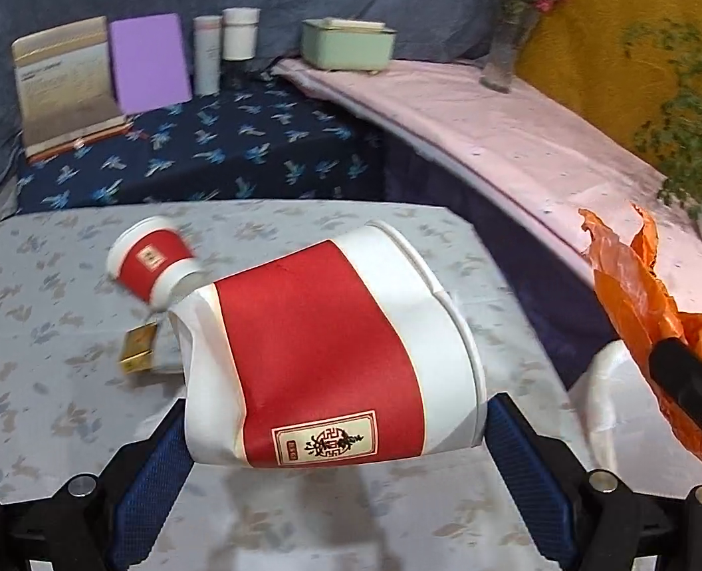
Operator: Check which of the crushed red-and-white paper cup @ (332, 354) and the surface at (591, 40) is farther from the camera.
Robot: The surface at (591, 40)
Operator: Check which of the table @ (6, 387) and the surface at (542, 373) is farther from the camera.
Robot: The surface at (542, 373)
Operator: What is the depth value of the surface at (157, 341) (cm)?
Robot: 27.4 centimetres
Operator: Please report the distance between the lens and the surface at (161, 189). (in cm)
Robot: 57.0 centimetres
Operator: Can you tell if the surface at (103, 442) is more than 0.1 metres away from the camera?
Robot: Yep
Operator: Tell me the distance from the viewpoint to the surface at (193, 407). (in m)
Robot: 0.098 metres
